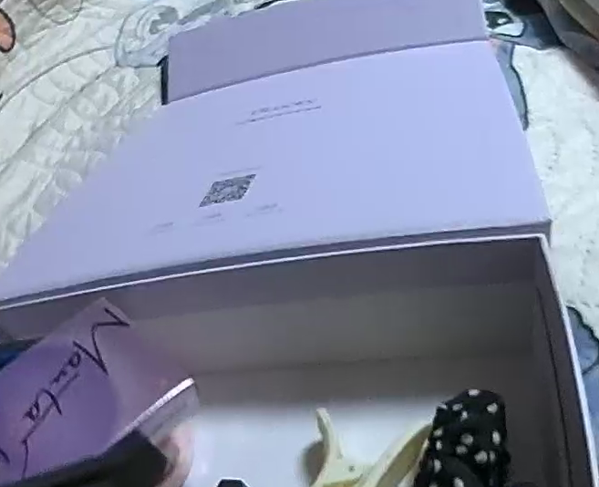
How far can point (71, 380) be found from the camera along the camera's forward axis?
0.154 m

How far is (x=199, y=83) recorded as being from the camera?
385mm

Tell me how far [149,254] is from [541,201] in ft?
0.431

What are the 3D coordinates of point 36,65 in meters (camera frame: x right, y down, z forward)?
(-0.261, -0.183, 0.494)

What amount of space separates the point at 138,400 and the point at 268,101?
0.202 metres

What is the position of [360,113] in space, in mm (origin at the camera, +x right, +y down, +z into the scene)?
(26, -59, 249)

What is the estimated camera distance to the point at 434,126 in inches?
8.52

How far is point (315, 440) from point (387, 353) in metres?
0.039

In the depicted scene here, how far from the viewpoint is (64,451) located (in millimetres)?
135

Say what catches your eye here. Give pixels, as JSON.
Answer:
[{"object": "white storage box", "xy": [562, 378]}]

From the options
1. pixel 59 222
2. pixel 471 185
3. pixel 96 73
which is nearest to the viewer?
pixel 471 185

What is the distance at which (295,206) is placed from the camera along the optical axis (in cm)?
19.1

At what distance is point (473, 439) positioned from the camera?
13.8 centimetres

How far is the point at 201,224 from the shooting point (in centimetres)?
20.0

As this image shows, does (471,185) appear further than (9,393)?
Yes

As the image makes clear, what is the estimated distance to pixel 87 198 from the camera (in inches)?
10.65

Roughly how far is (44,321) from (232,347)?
0.080 meters

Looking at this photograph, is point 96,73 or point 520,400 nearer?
point 520,400
